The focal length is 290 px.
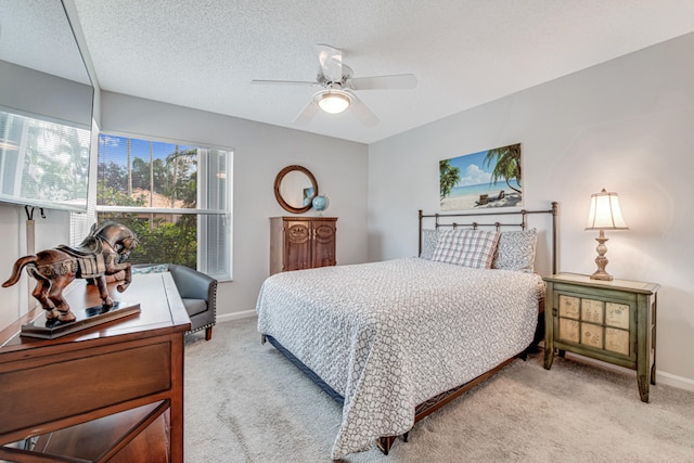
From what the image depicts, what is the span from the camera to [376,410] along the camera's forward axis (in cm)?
149

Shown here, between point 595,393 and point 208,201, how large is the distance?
4288 mm

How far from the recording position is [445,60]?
2516mm

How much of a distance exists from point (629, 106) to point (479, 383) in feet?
8.61

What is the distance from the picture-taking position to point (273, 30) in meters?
2.13

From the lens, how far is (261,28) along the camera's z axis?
6.94 ft

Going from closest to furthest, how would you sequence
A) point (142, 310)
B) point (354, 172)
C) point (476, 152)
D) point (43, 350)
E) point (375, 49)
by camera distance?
point (43, 350), point (142, 310), point (375, 49), point (476, 152), point (354, 172)

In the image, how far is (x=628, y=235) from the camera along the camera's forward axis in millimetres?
2496

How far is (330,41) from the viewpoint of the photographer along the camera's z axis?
225 centimetres

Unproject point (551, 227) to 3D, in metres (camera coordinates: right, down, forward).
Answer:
(2.06, -0.04, 2.95)

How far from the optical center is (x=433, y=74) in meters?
2.76

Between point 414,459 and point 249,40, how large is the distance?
2.97 meters

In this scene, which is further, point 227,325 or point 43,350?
point 227,325

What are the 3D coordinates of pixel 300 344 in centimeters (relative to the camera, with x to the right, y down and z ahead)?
(-34, 84, 218)

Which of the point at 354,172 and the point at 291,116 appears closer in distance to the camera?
the point at 291,116

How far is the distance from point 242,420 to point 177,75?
2985mm

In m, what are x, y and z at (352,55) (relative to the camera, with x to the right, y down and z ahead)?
(0.05, -1.46, 2.44)

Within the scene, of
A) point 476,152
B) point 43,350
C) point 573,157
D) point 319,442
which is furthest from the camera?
point 476,152

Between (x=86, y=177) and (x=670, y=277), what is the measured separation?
168 inches

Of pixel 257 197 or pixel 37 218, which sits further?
pixel 257 197

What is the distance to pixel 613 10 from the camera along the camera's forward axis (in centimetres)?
194

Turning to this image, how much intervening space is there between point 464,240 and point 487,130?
1333 millimetres

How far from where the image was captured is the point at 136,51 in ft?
7.88
